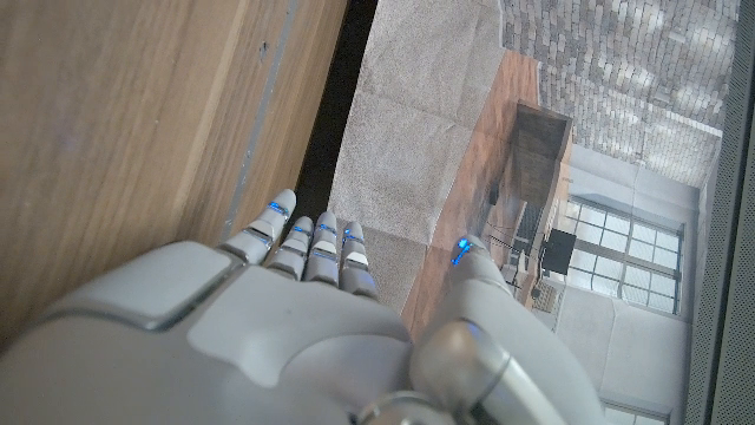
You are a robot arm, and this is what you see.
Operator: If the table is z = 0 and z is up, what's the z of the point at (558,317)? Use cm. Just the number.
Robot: 54.5
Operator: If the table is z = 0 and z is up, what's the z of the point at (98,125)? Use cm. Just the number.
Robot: 0.0
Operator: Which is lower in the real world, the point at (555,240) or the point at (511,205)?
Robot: point at (511,205)
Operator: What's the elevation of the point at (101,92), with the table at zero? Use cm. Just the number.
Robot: 0.0
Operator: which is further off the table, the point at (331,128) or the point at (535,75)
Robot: point at (535,75)
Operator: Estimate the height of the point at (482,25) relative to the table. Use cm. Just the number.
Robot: 25.9
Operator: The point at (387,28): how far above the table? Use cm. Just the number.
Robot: 8.6
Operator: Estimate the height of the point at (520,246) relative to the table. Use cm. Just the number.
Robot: 43.6
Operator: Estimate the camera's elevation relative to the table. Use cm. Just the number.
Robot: 10.3
